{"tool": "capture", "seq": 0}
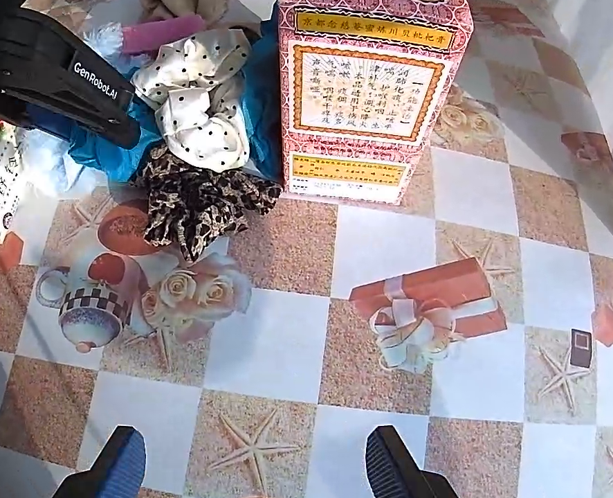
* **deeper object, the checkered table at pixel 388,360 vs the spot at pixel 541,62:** The spot at pixel 541,62
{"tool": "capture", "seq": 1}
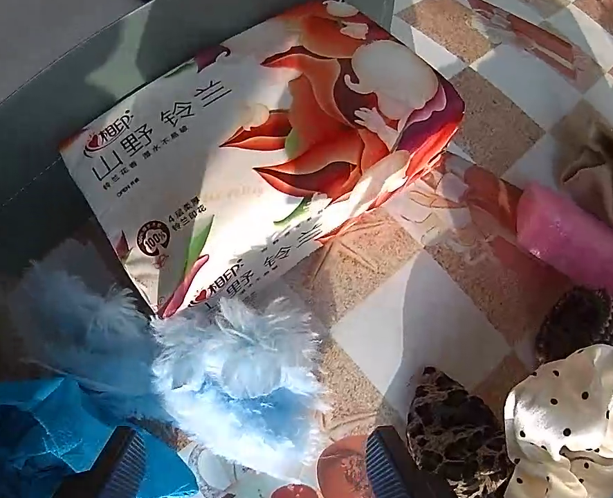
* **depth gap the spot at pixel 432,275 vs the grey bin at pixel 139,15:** 2 inches
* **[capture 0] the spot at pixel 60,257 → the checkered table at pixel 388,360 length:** 9 inches
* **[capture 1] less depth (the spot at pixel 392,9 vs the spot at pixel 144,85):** The spot at pixel 144,85
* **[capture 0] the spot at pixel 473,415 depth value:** 9 inches
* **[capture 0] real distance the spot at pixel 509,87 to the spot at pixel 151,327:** 14 inches
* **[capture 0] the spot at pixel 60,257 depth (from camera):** 10 inches
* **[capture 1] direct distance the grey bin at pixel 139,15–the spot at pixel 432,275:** 7 inches
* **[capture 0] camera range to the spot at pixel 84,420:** 8 inches
